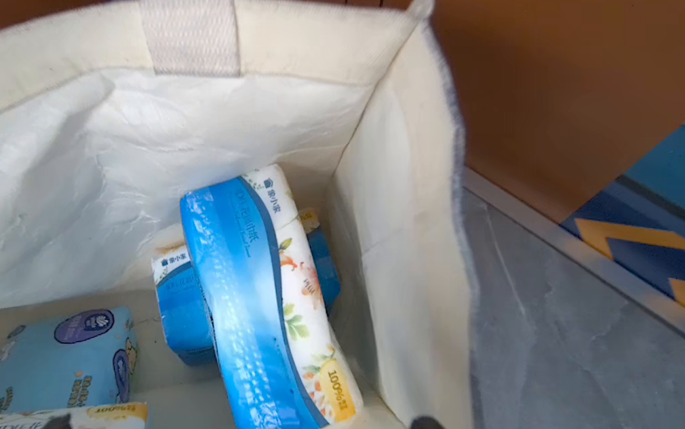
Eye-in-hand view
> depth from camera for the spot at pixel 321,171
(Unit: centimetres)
28.3
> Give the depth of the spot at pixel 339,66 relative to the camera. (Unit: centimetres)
19.6
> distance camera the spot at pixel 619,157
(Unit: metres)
0.427
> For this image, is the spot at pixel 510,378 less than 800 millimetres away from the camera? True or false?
true
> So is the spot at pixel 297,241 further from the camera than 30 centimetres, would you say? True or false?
false
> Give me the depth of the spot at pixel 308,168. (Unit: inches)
10.8
